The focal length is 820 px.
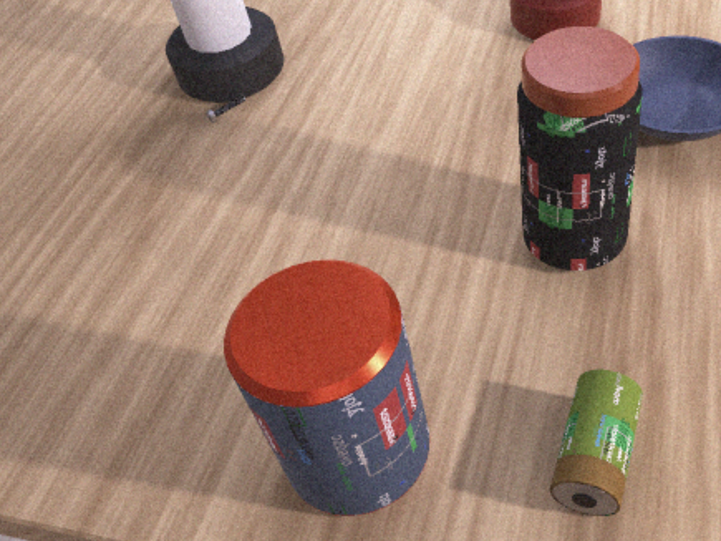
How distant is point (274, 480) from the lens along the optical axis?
16.62 inches

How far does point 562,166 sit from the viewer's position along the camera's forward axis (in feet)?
1.334

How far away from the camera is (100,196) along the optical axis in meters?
0.587

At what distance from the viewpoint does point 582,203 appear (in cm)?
42.2

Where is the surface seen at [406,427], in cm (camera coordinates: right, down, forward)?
(2.1, 7.0, 36.8)

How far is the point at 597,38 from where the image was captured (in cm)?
39.8

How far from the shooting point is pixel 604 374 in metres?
0.387

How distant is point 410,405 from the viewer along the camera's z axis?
1.195 ft

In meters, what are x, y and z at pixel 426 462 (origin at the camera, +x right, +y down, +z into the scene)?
(0.034, 0.096, 0.412)

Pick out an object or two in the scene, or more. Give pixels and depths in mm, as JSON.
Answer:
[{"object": "can", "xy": [332, 384], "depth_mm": 320}, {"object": "jar", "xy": [577, 145], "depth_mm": 393}, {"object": "bowl", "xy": [695, 87], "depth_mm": 551}]

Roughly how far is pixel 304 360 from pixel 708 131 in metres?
0.311

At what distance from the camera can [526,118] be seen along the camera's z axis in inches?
15.90
